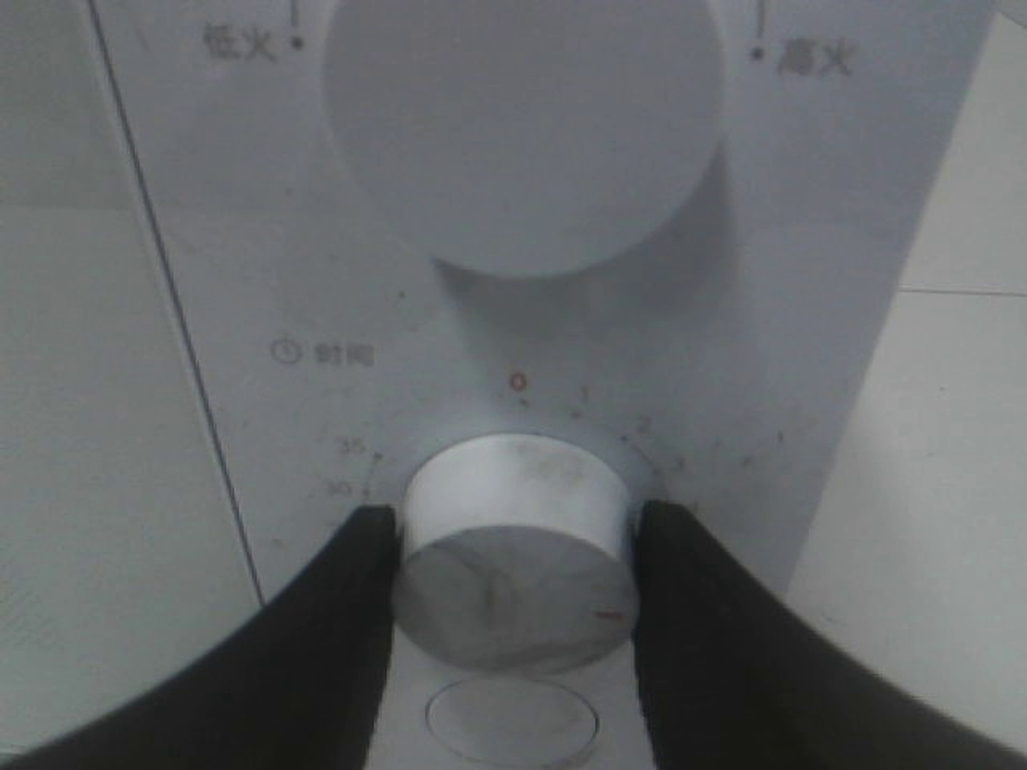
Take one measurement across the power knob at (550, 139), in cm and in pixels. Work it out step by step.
Actual size ≈ 3.5 cm
Edge pixels: (339, 139), (718, 139)
Size in pixels = 718 - 339 = 379 px
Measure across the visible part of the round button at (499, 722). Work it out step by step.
Actual size ≈ 3.6 cm
Edge pixels: (426, 722), (599, 722)
Size in pixels = 599 - 426 = 173 px
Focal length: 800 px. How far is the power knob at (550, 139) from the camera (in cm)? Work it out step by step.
Distance from the camera = focal length * actual size / size in pixels = 800 * 3.5 / 379 = 7.4 cm
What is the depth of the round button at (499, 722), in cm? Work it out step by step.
Distance from the camera = focal length * actual size / size in pixels = 800 * 3.6 / 173 = 16.6 cm
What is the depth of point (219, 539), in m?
0.138
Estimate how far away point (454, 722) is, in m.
0.168
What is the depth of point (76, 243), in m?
0.104
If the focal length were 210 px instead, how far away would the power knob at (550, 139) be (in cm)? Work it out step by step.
Distance from the camera = focal length * actual size / size in pixels = 210 * 3.5 / 379 = 1.9 cm
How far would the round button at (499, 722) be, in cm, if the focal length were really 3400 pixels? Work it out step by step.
Distance from the camera = focal length * actual size / size in pixels = 3400 * 3.6 / 173 = 70.8 cm
